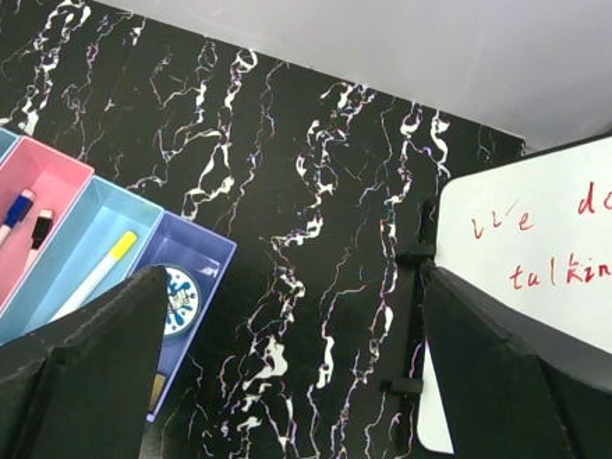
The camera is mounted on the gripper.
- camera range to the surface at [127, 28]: 25.1 inches
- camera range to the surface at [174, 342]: 19.3 inches
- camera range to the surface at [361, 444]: 21.2 inches
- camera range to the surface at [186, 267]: 21.7 inches
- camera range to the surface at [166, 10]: 24.9 inches
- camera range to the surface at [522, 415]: 3.4 inches
